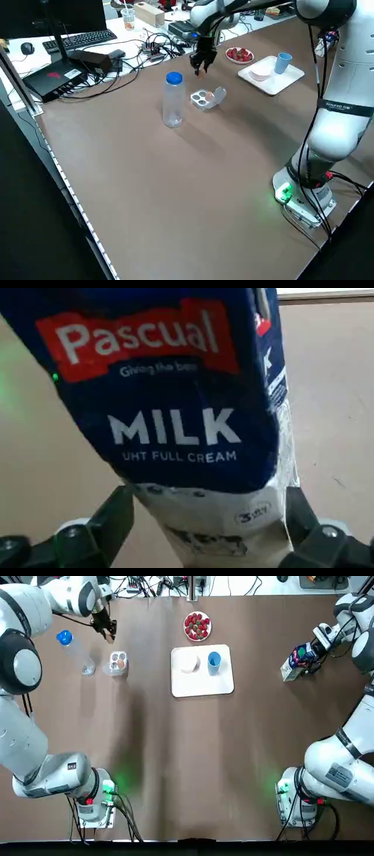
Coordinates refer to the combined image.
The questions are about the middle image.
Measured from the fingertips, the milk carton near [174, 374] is 9.6 centimetres away.
